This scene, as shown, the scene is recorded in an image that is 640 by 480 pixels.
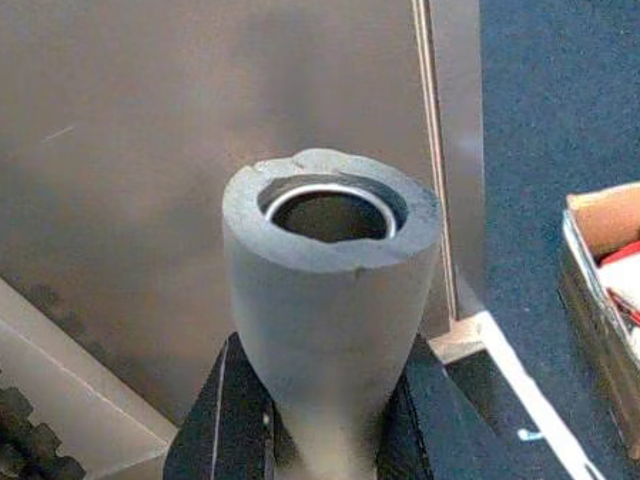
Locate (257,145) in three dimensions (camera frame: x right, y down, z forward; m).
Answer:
(-0.063, -0.093, 0.569)

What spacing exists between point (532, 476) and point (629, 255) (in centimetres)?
33.2

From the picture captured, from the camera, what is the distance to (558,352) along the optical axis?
903 mm

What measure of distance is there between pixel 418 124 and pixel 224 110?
0.212 meters

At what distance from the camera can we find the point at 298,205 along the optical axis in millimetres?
75

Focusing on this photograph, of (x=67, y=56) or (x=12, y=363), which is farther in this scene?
(x=12, y=363)

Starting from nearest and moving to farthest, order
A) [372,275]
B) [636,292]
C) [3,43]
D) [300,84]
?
[372,275], [3,43], [300,84], [636,292]

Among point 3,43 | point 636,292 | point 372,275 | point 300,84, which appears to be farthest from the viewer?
point 636,292

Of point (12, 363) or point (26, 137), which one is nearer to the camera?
point (26, 137)

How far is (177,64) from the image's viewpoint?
1.584ft

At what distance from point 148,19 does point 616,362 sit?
66.5 centimetres

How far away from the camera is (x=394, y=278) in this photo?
0.062 metres

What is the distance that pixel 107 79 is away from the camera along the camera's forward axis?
0.469 metres

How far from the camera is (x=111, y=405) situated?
0.749 meters

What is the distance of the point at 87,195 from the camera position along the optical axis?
0.544 metres

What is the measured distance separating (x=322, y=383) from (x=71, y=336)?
26.98 inches

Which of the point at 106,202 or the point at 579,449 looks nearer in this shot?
the point at 106,202

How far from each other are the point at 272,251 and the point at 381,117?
55.6 centimetres

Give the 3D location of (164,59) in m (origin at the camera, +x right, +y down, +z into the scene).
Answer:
(-0.129, -0.150, 0.475)

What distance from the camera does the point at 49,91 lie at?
46.0 centimetres

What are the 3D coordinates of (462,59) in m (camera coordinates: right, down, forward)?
(0.137, -0.176, 0.583)

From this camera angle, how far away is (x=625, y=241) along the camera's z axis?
34.71 inches

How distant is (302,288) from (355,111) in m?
0.539
